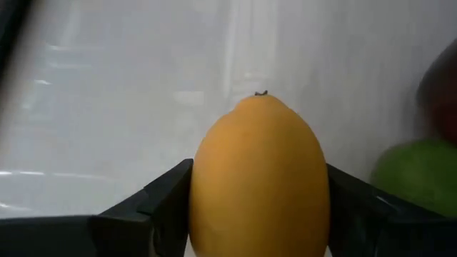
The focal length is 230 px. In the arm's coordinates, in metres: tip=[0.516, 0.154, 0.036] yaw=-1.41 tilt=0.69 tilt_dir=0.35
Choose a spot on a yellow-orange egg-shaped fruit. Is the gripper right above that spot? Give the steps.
Yellow-orange egg-shaped fruit: at (258, 178)
Spot straight below the gripper: (252, 170)
Offset right in the picture ≈ 0.005 m
Offset up in the picture ≈ -0.008 m
Picture right, in the arm's axes = (cos(yaw), sin(yaw)) = (cos(-1.41), sin(-1.41)) = (0.160, -0.987)
Picture up, in the arm's axes = (-sin(yaw), cos(yaw)) = (0.987, 0.160)
Move = offset right × picture right + offset up × picture up = 0.005 × (0.160, -0.987) + (-0.008) × (0.987, 0.160) = (-0.007, -0.006) m
New position = tip + move = (0.516, 0.154) + (-0.007, -0.006) = (0.509, 0.148) m
Distance to move = √((-0.007)² + (-0.006)²) = 0.009 m
Lined up (within 0.02 m)? 0.009 < 0.02, so yes
